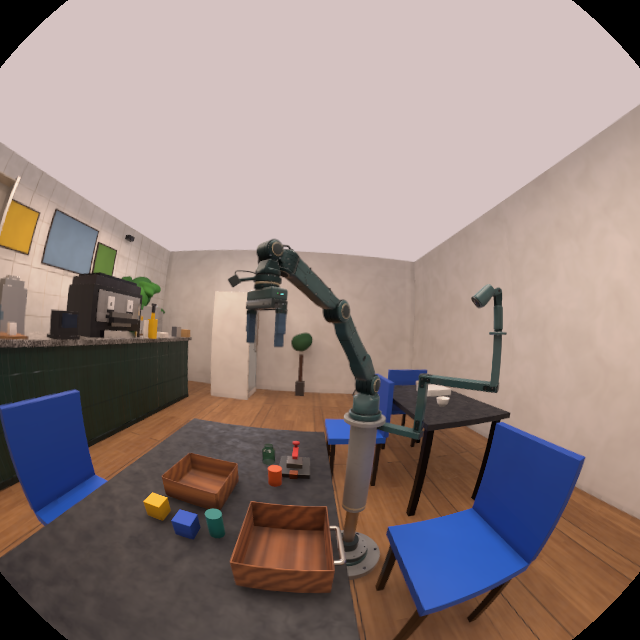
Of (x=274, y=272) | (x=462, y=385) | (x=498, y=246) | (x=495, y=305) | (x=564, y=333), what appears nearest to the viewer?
(x=274, y=272)

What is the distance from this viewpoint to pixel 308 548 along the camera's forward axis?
1.257ft

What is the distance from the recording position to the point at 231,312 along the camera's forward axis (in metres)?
4.130

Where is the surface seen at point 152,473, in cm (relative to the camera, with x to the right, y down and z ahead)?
(-54.7, 50.2, 55.9)

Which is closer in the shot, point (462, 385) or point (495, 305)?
point (495, 305)

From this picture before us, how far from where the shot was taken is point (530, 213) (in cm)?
180.1

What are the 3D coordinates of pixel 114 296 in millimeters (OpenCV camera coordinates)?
(-2284, -261, 2051)

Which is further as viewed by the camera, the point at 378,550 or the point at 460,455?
the point at 460,455

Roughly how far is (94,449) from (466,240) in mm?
5326

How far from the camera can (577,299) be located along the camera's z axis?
1.296 meters

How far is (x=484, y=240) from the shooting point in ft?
8.942

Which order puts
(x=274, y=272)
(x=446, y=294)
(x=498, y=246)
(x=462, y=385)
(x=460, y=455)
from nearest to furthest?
(x=274, y=272) < (x=462, y=385) < (x=460, y=455) < (x=498, y=246) < (x=446, y=294)

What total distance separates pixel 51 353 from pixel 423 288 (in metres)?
5.745

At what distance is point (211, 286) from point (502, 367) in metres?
5.489

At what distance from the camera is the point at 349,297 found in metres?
5.162

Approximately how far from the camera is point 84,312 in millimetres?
1706

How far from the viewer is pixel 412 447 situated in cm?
239.9

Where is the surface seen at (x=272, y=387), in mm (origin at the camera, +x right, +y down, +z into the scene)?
(-1004, 1427, 4994)

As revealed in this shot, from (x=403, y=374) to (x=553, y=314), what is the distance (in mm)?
1710

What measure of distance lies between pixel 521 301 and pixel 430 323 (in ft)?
7.705

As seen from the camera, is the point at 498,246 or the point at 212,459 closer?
the point at 212,459

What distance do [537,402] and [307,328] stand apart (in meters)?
4.246

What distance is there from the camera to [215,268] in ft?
16.645
